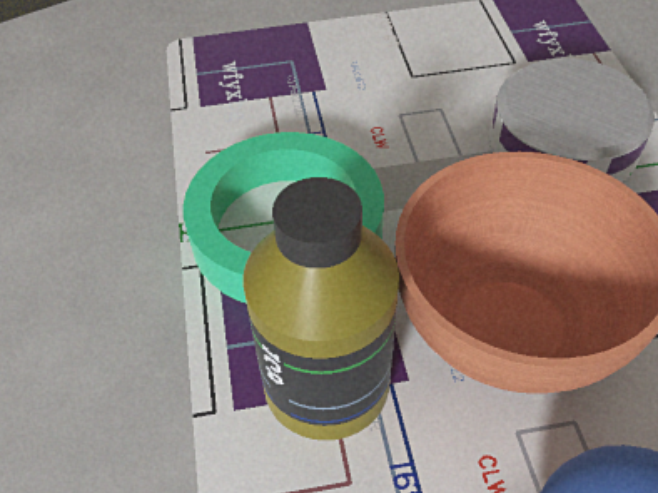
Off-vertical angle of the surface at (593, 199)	7°
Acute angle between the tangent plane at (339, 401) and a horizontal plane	90°
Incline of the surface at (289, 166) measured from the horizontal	90°
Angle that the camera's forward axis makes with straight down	40°
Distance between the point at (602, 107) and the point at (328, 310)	23.3 cm
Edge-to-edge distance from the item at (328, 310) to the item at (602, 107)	13.6 cm
